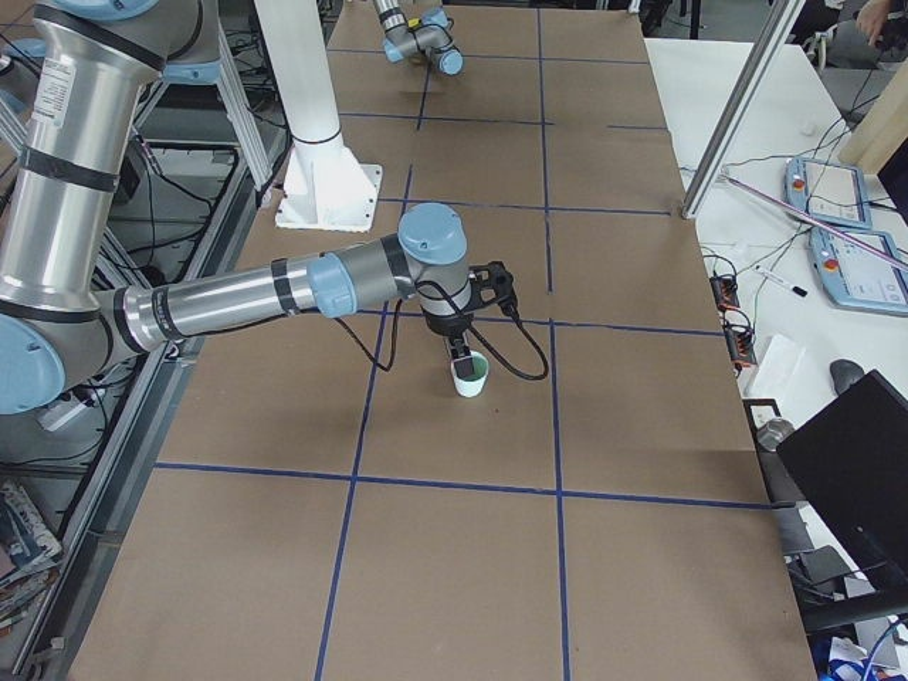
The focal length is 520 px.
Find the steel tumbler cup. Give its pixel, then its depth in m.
(772, 433), 1.088 m
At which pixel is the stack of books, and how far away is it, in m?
(30, 554), 1.520 m
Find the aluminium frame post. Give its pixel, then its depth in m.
(745, 105), 1.149 m
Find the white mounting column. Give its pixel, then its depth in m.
(322, 185), 1.360 m
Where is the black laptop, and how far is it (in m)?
(851, 458), 0.825 m
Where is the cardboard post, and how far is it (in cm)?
(881, 129), 159.7 cm
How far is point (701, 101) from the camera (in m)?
1.96
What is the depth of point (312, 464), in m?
1.04
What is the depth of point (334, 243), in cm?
138.7
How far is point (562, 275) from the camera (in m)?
1.32
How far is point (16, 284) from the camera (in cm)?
55.0
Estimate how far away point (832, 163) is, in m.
1.72
